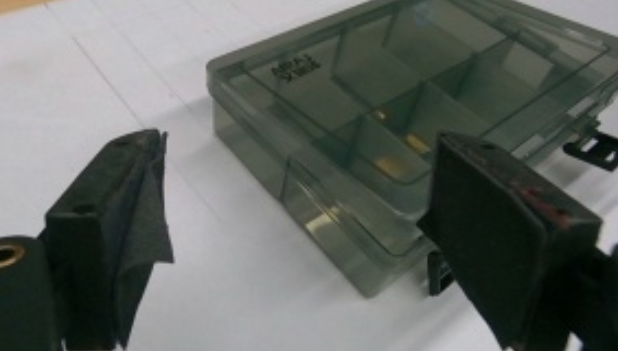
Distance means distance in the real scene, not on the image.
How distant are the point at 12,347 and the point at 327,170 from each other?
0.16 metres

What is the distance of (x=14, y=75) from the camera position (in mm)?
270

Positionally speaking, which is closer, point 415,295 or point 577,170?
point 415,295

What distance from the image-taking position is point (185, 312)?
0.20 meters

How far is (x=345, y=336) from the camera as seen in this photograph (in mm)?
210

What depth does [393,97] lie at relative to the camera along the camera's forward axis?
253 millimetres

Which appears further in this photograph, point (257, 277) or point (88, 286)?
point (257, 277)

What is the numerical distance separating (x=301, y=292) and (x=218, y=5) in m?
0.24

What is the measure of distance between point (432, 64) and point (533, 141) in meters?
0.08

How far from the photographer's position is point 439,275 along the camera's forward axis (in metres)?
0.22

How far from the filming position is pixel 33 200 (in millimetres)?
220

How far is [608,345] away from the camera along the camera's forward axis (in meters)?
0.07

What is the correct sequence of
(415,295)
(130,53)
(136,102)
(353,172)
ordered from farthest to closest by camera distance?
(130,53), (136,102), (415,295), (353,172)

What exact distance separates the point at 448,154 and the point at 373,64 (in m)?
0.18

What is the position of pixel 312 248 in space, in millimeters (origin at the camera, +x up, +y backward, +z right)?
(-35, -234, 1)

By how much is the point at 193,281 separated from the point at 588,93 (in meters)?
0.21

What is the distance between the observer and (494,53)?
0.30 m

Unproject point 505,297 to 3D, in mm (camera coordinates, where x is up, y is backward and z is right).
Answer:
(-20, -83, 31)

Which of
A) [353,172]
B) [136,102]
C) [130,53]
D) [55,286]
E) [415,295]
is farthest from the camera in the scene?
[130,53]

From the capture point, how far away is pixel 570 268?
7.6 cm

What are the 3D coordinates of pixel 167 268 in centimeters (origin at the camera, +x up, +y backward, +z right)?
(-4.2, -21.3, -6.4)

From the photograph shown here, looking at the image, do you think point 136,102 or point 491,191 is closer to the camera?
point 491,191

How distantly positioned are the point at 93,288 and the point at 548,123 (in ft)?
0.73
